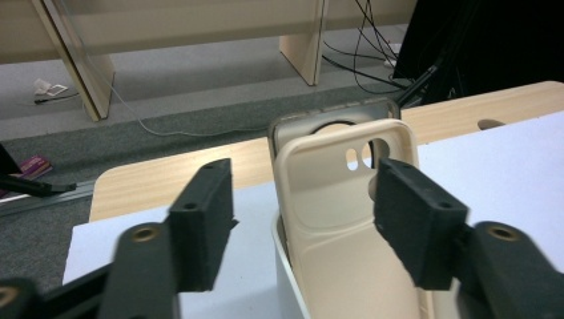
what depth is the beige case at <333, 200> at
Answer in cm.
16.1 cm

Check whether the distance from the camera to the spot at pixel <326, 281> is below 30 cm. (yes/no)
Yes

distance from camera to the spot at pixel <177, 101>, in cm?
163.2 cm

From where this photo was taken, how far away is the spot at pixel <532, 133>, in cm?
39.4 cm

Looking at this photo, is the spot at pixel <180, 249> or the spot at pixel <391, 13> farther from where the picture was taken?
The spot at pixel <391, 13>

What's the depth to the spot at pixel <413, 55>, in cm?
142.9 cm

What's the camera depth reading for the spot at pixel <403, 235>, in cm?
8.4 cm

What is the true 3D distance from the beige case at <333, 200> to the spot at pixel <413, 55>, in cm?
151.4 cm

